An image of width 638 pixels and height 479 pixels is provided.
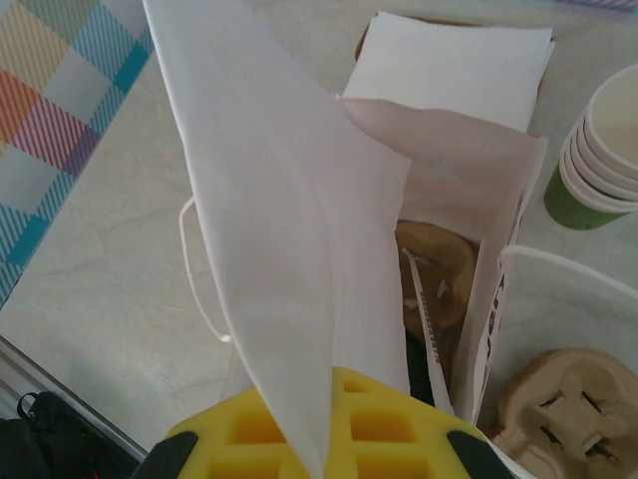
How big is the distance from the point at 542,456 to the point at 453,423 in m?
0.309

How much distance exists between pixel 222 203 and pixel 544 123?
490 millimetres

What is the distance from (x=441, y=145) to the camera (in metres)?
0.227

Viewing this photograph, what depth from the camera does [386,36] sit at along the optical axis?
0.461 metres

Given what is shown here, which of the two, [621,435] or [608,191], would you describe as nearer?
[608,191]

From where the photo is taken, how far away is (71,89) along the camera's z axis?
0.619 meters

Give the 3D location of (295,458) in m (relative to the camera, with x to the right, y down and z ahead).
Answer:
(-0.003, 0.032, 0.057)

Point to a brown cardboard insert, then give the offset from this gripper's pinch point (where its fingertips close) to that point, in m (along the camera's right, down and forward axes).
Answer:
(439, 264), offset (0.132, -0.009, 0.327)

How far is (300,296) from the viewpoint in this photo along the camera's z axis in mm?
80

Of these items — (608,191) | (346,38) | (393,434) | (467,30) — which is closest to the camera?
(393,434)

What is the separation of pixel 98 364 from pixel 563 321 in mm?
563

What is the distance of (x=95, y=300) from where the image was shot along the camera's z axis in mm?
550

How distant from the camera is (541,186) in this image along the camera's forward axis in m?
0.430

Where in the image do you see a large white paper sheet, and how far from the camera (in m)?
(269, 200), 0.082 m

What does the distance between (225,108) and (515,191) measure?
7.56 inches

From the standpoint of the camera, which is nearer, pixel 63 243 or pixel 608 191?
pixel 608 191

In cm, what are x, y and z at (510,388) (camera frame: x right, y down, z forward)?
(16.4, 12.3, 32.5)

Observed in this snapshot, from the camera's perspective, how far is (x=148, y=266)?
1.776 ft

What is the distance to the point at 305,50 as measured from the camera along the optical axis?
56.7cm
